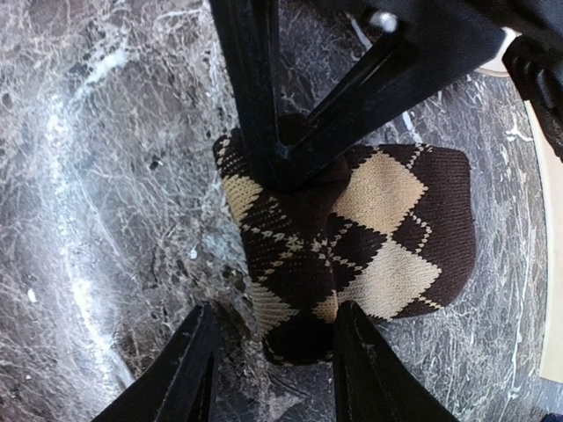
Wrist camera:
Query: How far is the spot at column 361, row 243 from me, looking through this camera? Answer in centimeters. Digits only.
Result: 11.3
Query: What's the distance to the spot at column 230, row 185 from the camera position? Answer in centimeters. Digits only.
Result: 10.2
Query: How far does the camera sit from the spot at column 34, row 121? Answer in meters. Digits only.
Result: 0.085
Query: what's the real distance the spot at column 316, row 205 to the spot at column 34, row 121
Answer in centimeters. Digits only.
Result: 11.0
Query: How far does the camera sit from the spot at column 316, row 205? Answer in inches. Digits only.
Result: 4.0
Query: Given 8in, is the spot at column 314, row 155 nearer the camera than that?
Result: Yes
